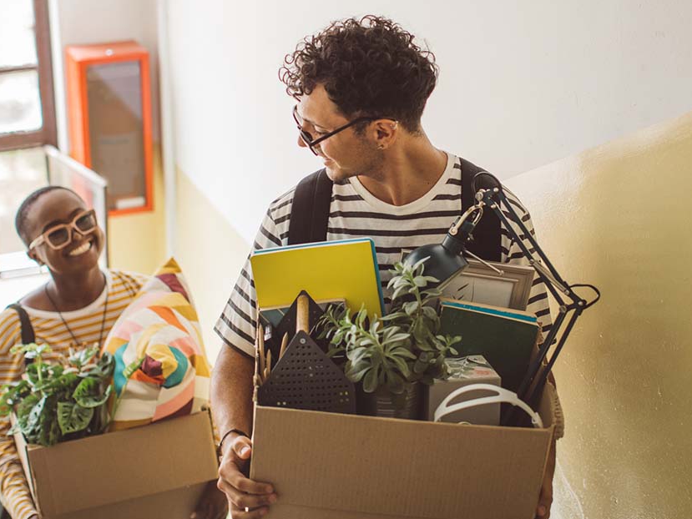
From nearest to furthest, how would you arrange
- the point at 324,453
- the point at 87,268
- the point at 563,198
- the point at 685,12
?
the point at 324,453 → the point at 685,12 → the point at 563,198 → the point at 87,268

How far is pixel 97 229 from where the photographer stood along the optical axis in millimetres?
2510

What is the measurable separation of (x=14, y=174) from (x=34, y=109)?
1.18 ft

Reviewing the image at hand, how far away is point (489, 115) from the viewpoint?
6.52 ft

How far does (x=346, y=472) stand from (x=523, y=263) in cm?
51

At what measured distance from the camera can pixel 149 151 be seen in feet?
15.6

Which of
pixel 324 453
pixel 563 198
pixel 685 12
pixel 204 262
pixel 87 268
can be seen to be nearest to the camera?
pixel 324 453

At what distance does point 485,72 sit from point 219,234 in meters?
2.37

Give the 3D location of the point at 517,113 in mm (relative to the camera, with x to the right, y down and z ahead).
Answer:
(355, -304, 1878)

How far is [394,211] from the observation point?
153 centimetres

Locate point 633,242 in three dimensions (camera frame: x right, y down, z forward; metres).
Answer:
(0.50, -0.03, 1.56)

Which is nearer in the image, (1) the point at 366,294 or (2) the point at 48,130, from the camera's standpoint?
(1) the point at 366,294

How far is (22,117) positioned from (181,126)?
2.90ft

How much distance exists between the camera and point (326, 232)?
1.54 metres

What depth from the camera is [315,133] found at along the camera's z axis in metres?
1.48

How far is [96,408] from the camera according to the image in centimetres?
200

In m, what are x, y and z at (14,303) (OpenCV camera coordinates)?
(-0.87, 0.11, 2.40)

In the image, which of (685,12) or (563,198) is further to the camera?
(563,198)

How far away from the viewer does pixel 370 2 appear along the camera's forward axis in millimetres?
2480

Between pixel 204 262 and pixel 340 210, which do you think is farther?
pixel 204 262

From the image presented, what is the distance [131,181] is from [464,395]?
3.85 metres

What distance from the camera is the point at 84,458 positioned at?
1.95 metres

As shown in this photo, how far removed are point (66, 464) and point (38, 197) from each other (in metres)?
0.88
